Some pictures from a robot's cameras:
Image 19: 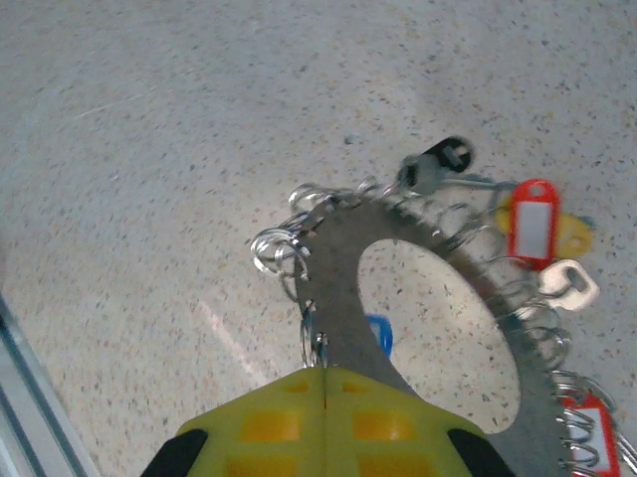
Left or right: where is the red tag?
right

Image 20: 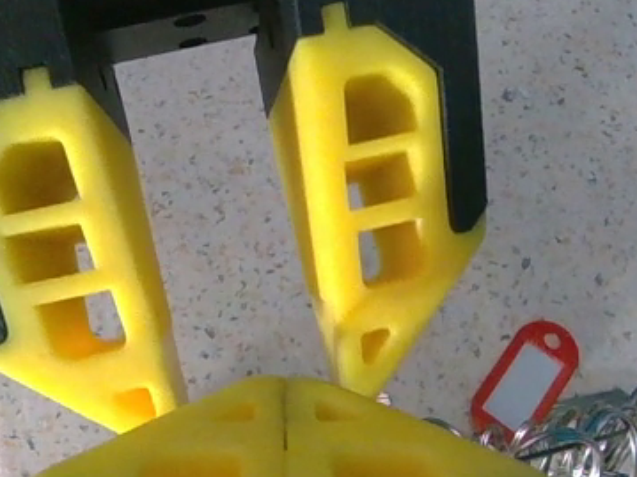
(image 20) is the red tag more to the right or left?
right

